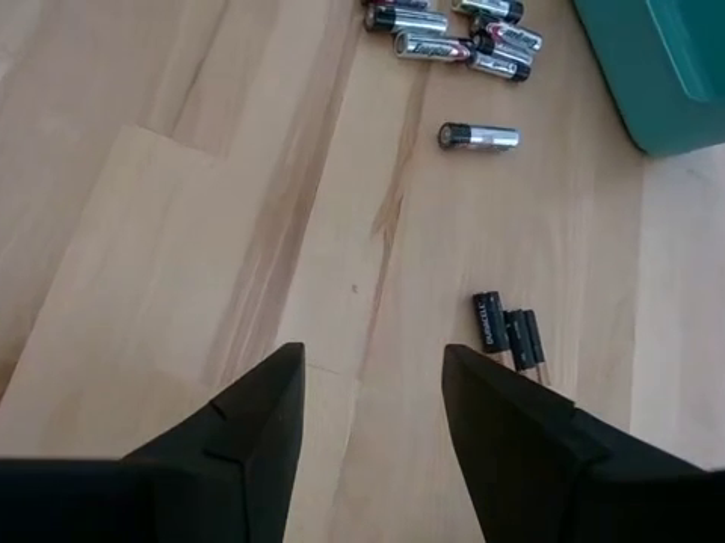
The along-axis distance from the fingertips to the silvery battery at (416,46) works out to 211 millimeters.
Laterally, the silvery battery at (416,46) lies away from the gripper tips by 38 millimeters right.
Viewed through the wrist-mounted camera, the silvery battery at (416,46) is displaced vertically from the gripper's boresight by 81 millimeters up.
